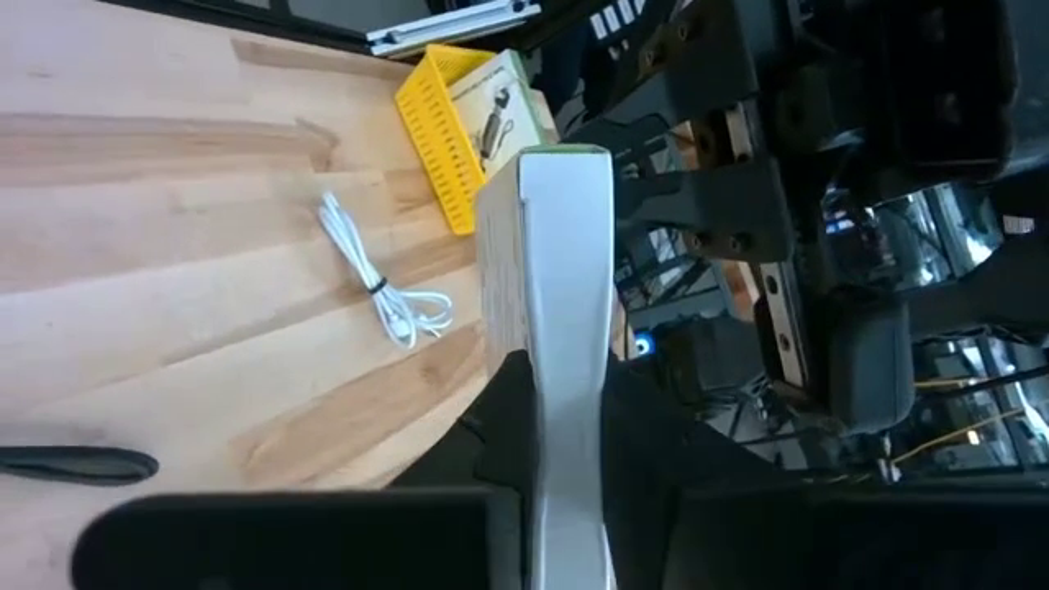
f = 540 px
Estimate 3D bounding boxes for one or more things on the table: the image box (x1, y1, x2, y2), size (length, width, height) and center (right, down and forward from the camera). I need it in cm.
1. white cable: [320, 192, 452, 349]; [11.1, 2.4, 2.2]; [-10.1, -1.2, 34.6] cm

